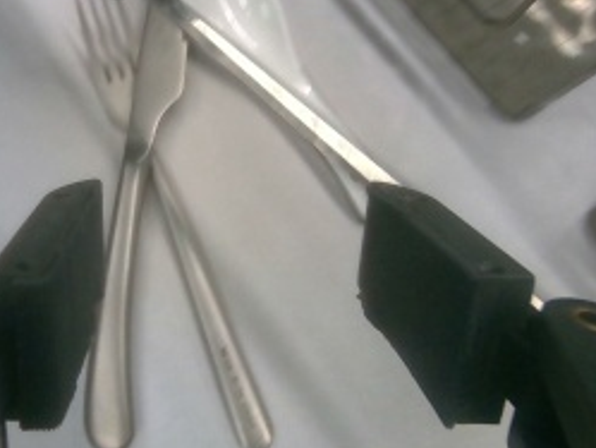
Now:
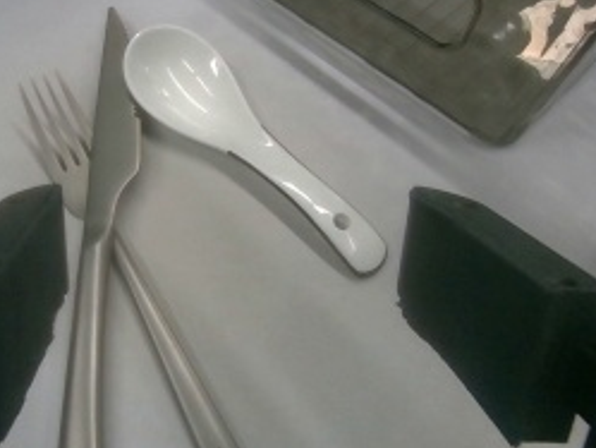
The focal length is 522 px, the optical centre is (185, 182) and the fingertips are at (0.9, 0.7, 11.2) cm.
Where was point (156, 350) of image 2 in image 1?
[180, 261]
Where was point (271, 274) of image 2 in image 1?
[287, 209]
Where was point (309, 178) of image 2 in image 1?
[335, 127]
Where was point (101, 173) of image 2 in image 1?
[145, 91]
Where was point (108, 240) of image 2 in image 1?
[147, 159]
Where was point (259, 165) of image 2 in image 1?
[292, 109]
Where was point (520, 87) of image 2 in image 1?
[547, 75]
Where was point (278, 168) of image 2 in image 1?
[308, 114]
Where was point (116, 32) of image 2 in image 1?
out of view
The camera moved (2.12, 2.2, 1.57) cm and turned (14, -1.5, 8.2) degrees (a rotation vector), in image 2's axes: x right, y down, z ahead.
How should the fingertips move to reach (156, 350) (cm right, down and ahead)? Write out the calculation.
In image 1: (180, 261)
Lens distortion: small
Without the rotation = (180, 261) rotated by (-14, 1.5, -8.2) degrees = (216, 398)
Parallax in x = 216 − 156 = 60 px
Pixels from centre = 216 − 185 = 31 px
Depth = (focal length × move right − pixels from centre × move ahead) / parallax = (522 × 2.12 − 31 × 1.57) / 60 = (1106.64 − 48.67) / 60 = 1057.97 / 60 = 17.6 cm
Right of the camera = (x − centre x) × depth / focal length = (156 − 185) × 17.6 / 522 = -1.0 cm
Down from the camera = (y − centre y) × depth / focal length = (350 − 182) × 17.6 / 522 = 5.7 cm
Offset = (right, down, depth) − fingertips = (-1.0, 5.7, 17.6) − (0.9, 0.7, 11.2) = (-1.9, 5.0, 6.4) cm
Would the fingertips close on that exact spot? no
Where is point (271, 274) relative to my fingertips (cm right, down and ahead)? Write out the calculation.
In image 1: (287, 209)
Lens distortion: small
Without the rotation = (287, 209) rotated by (-14, 1.5, -8.2) degrees = (318, 324)
Parallax in y = 324 − 274 = 50 px
Pixels from centre = 324 − 182 = 142 px
Depth = (focal length × move down − pixels from centre × move ahead) / parallax = (522 × 2.2 − 142 × 1.57) / 50 = (1148.4 − 222.94) / 50 = 925.46 / 50 = 18.5 cm
Right of the camera = (x − centre x) × depth / focal length = (271 − 185) × 18.5 / 522 = 3.0 cm
Down from the camera = (y − centre y) × depth / focal length = (274 − 182) × 18.5 / 522 = 3.3 cm
Offset = (right, down, depth) − fingertips = (3.0, 3.3, 18.5) − (0.9, 0.7, 11.2) = (2.1, 2.6, 7.3) cm
Would the fingertips close on that exact spot? no
